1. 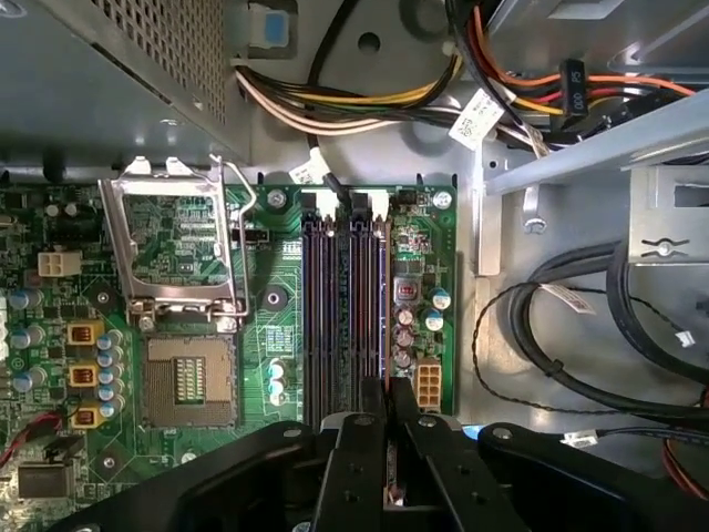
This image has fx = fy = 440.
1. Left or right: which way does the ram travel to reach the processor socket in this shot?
left
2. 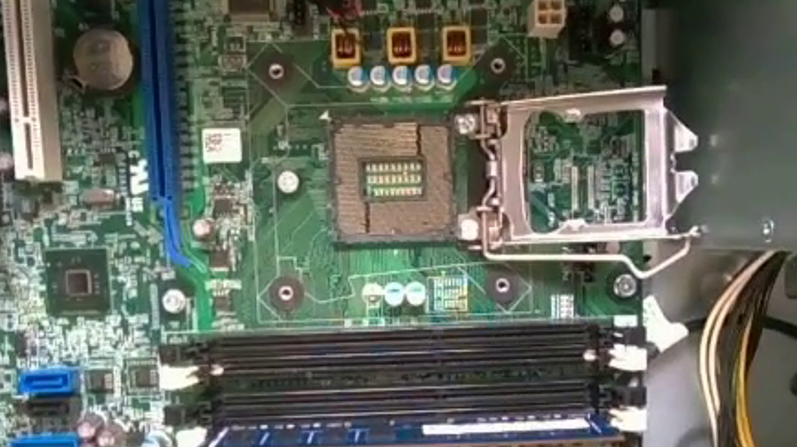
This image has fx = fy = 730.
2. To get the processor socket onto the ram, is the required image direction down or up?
down
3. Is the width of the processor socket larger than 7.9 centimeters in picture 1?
nope
